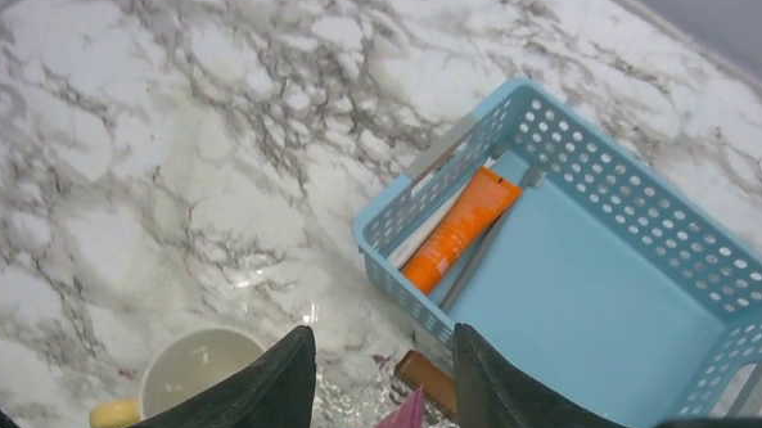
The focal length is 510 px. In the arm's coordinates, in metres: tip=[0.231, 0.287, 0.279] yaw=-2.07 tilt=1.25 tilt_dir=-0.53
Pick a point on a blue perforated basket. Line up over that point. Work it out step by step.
Blue perforated basket: at (612, 291)
Going straight down, the gripper lands at: (367, 424)
Gap right in the image ≈ 0.217 m
Gap up in the image ≈ 0.113 m
Image right, in the arm's axes = (cos(yaw), sin(yaw)) = (cos(-2.07), sin(-2.07)) = (-0.479, -0.878)
Image up, in the arm's axes = (-sin(yaw), cos(yaw)) = (0.878, -0.479)
Move = gap right · image right + gap up · image up = 0.217 · (-0.479, -0.878) + 0.113 · (0.878, -0.479) = (-0.005, -0.245) m
Goal = tip + move = (0.231, 0.287) + (-0.005, -0.245) = (0.226, 0.042) m
Length of the move = √((-0.005)² + (-0.245)²) = 0.245 m
Lined up to begin with (within 0.02 m)? 0.245 ≥ 0.02, so no
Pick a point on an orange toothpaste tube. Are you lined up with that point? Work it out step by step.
Orange toothpaste tube: at (490, 194)
Going straight down, the gripper lands at: (367, 424)
Gap right in the image ≈ 0.107 m
Gap up in the image ≈ 0.196 m
Image right, in the arm's axes = (cos(yaw), sin(yaw)) = (cos(-2.07), sin(-2.07)) = (-0.479, -0.878)
Image up, in the arm's axes = (-sin(yaw), cos(yaw)) = (0.878, -0.479)
Move = gap right · image right + gap up · image up = 0.107 · (-0.479, -0.878) + 0.196 · (0.878, -0.479) = (0.121, -0.188) m
Goal = tip + move = (0.231, 0.287) + (0.121, -0.188) = (0.352, 0.099) m
Length of the move = √(0.121² + (-0.188)²) = 0.224 m
Lined up (within 0.02 m)? 0.224 ≥ 0.02, so no
